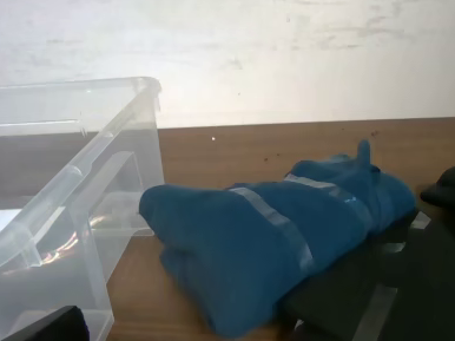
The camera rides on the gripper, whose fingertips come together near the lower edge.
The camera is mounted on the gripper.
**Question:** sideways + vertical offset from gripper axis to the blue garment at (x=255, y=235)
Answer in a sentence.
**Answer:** In the end effector's frame, pointing the fingers straight at the blue garment at (x=255, y=235) calls for a shift of 0.4in to the left and 2.7in down.

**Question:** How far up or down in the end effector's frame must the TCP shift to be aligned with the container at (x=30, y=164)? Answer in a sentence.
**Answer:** The up/down move of the end effector in its own frame that lines it up with the container at (x=30, y=164) is 3.0in down.

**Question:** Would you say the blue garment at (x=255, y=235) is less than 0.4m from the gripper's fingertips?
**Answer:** yes

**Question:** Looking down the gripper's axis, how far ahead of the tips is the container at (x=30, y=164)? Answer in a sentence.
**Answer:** Projected onto the approach axis, the distance from the fingertips to the container at (x=30, y=164) comes to 12.0in.

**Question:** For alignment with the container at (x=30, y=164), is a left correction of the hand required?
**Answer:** yes

